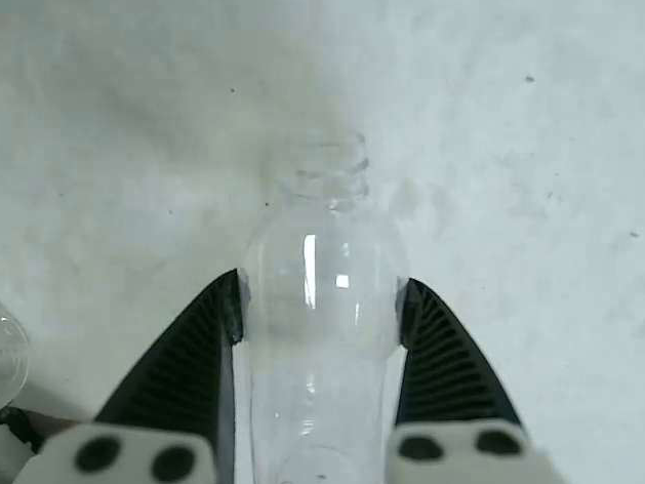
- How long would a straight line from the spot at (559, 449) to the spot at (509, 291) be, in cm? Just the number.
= 8.6
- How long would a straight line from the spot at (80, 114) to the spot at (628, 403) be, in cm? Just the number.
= 22.5
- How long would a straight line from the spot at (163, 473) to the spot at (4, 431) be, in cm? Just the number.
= 20.4
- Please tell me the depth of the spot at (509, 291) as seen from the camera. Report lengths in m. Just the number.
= 0.162
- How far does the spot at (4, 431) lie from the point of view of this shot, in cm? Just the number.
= 22.1
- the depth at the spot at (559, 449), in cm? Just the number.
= 19.5
